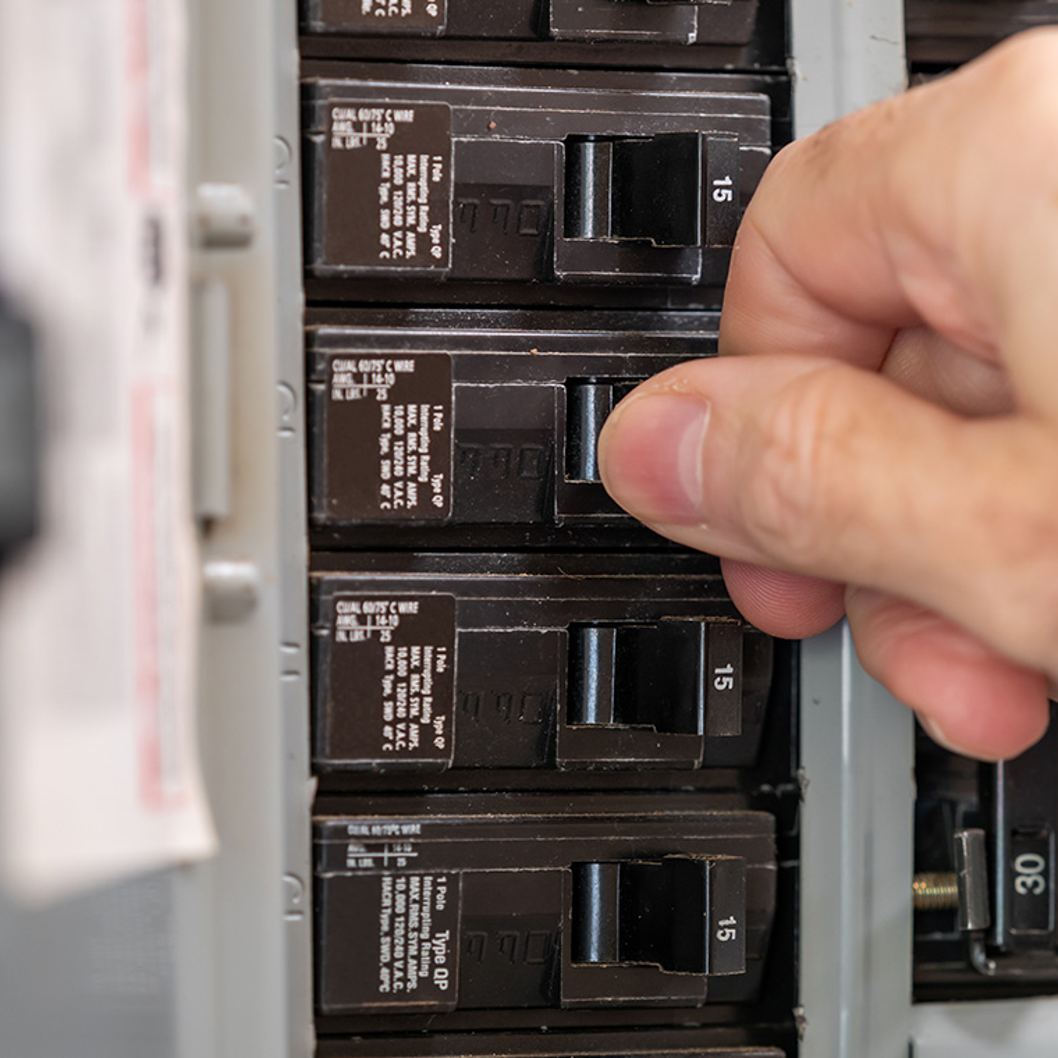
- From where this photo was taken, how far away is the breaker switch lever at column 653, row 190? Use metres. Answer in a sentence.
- From the viewpoint of this photo, the breaker switch lever at column 653, row 190 is 0.180m away.
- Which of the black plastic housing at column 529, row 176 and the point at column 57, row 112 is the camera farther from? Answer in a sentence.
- Out of the black plastic housing at column 529, row 176 and the point at column 57, row 112, the one further from the camera is the black plastic housing at column 529, row 176.
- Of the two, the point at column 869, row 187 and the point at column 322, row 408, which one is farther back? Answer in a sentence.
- Comparing how far the point at column 869, row 187 and the point at column 322, row 408 are from the camera, the farther is the point at column 322, row 408.
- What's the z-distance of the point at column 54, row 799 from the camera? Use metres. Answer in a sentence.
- Seen from the camera, the point at column 54, row 799 lies at a depth of 0.151m.
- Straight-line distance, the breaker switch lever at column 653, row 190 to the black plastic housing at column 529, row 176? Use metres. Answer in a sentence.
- The estimated distance from the black plastic housing at column 529, row 176 to the breaker switch lever at column 653, row 190 is 0.013m.
